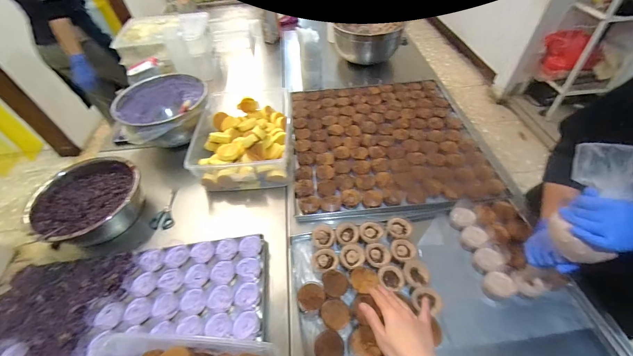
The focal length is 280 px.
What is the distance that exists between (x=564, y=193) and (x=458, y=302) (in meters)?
0.305

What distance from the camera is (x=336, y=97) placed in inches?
42.49

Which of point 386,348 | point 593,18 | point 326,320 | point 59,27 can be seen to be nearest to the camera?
point 386,348

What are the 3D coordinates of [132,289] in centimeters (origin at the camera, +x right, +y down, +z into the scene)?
(-41.7, 25.2, 63.2)

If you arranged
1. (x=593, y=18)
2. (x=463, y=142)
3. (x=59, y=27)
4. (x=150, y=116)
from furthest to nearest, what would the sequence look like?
1. (x=593, y=18)
2. (x=59, y=27)
3. (x=150, y=116)
4. (x=463, y=142)

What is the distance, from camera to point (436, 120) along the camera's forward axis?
94.1 cm

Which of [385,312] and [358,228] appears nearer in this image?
[385,312]

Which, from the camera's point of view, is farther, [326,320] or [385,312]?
[326,320]

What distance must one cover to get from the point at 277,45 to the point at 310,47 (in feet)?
1.704

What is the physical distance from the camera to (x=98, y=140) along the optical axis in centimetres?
209.2

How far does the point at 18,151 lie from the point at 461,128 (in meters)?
2.617

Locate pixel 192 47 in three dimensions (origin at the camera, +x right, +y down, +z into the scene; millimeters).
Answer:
(-510, -540, 1153)

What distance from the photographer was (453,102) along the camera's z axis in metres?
1.069

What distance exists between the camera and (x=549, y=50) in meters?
1.829

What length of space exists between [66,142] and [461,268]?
245.4 centimetres

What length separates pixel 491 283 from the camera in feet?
2.007

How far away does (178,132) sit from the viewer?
0.917m

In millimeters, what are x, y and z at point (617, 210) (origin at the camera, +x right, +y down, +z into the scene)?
(452, 49, 419)

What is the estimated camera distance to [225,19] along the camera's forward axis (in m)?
2.022

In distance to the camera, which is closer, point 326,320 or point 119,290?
point 326,320

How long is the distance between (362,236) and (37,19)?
1.730m

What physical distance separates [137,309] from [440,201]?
30.60 inches

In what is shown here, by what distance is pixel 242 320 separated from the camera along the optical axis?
0.578 m
